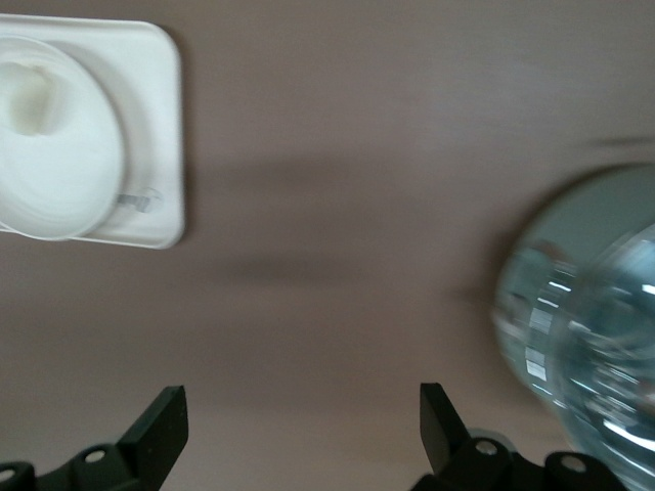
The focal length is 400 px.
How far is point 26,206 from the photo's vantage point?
441 millimetres

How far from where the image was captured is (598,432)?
281 mm

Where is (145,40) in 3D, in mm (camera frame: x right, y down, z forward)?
(-177, -199, 376)

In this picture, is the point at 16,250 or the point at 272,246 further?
the point at 16,250

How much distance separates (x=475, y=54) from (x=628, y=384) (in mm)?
282

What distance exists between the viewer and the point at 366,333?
425mm

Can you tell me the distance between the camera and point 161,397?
13.7 cm

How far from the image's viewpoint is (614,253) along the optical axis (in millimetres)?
265

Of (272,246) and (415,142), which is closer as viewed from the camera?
(415,142)

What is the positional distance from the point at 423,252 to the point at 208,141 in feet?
0.791

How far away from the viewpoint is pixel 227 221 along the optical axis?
0.415 metres

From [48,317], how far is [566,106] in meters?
0.604

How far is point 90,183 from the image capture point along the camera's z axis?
423 millimetres

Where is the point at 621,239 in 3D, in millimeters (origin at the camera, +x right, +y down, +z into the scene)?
(199, -5, 267)

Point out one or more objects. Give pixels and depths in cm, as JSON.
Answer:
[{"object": "tray", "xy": [160, 133], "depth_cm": 39.9}, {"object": "bun", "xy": [32, 87], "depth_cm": 40.5}, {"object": "plate", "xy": [82, 175], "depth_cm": 42.2}]

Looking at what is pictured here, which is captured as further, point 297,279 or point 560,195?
point 297,279

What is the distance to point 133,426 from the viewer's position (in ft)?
0.389

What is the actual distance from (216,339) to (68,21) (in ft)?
1.164
